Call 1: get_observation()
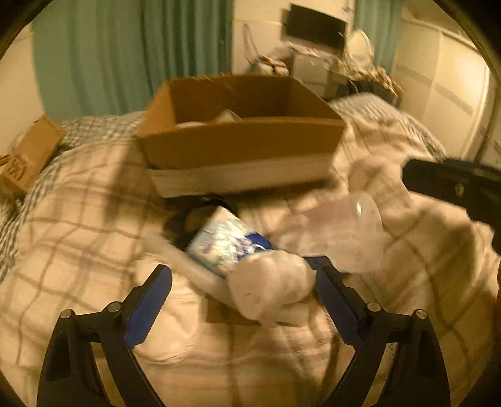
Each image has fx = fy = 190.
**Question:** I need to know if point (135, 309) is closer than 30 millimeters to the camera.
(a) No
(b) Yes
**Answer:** (a) No

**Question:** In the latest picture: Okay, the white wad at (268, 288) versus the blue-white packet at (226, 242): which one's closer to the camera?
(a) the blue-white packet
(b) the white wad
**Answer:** (b) the white wad

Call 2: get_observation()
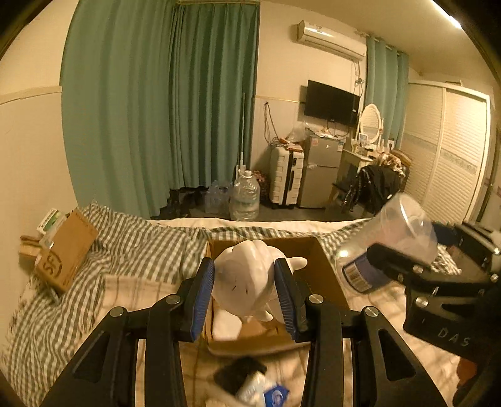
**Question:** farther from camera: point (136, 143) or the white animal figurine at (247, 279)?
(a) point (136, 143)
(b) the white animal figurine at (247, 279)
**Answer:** (a) point (136, 143)

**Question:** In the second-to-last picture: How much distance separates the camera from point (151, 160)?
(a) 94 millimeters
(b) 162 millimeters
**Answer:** (b) 162 millimeters

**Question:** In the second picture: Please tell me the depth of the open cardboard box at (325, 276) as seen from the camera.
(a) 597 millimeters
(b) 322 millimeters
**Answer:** (b) 322 millimeters

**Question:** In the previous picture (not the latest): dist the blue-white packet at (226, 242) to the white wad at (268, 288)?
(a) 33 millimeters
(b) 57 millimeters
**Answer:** (b) 57 millimeters

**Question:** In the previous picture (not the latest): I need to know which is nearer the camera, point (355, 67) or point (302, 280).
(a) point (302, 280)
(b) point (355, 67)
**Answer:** (a) point (302, 280)

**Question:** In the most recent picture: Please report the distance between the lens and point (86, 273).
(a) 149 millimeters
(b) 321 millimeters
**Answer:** (b) 321 millimeters

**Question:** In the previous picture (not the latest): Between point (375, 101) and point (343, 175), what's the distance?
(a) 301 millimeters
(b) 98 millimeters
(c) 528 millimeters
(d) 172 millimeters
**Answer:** (a) 301 millimeters

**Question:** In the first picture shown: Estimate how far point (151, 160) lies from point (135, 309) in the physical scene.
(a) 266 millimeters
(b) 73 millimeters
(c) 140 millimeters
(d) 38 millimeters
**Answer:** (c) 140 millimeters

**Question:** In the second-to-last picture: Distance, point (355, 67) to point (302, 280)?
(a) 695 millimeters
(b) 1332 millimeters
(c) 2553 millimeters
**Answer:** (c) 2553 millimeters

